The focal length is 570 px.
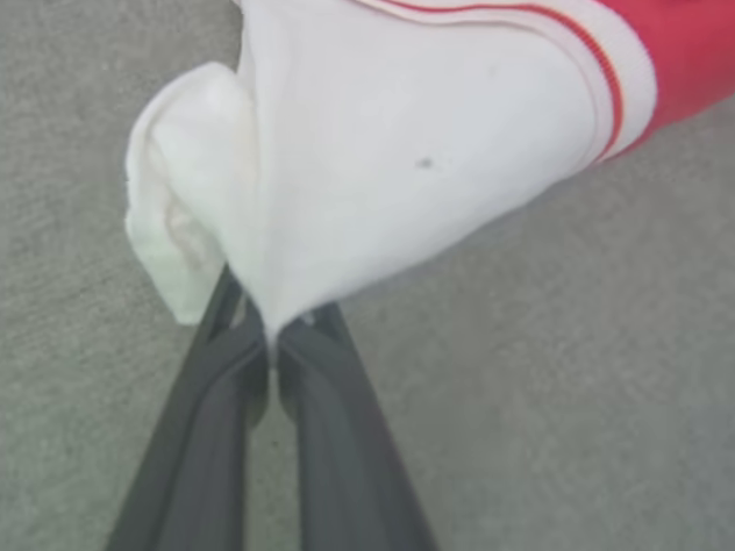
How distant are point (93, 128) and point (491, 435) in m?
0.14

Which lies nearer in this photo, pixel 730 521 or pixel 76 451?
pixel 76 451

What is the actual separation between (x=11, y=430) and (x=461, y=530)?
0.368 ft

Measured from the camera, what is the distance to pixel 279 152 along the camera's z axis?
0.10 meters

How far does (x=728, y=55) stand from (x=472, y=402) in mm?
106

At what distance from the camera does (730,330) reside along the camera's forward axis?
0.18m

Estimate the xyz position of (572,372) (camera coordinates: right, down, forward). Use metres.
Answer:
(0.055, 0.026, 0.166)

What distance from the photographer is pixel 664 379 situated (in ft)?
0.57

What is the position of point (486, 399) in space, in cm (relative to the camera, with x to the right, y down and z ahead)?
(3.1, 3.2, 15.9)

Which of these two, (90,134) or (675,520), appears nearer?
(90,134)

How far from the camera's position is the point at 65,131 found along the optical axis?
145 millimetres

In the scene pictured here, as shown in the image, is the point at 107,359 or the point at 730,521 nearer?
the point at 107,359

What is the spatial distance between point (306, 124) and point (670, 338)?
0.422 ft

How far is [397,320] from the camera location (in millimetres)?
155

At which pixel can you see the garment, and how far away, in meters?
[420,101], 0.111 meters

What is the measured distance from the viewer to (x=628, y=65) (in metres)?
0.12

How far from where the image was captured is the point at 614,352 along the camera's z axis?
17.0 cm

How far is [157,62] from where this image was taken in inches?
6.13
